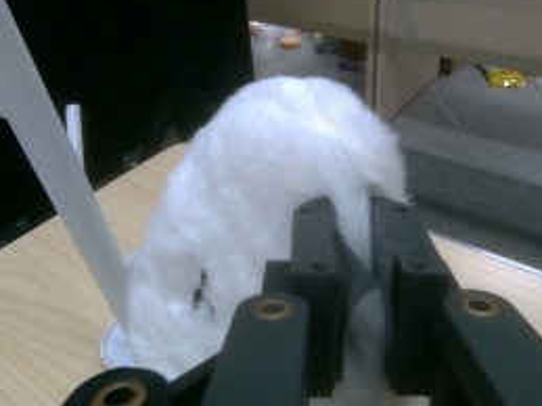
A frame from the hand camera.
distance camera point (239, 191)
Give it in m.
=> 0.129
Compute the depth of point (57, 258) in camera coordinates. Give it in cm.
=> 41.5
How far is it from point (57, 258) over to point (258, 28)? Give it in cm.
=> 254.6
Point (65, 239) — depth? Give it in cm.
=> 43.5
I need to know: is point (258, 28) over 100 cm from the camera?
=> Yes.
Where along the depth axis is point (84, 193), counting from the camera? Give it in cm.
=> 24.2
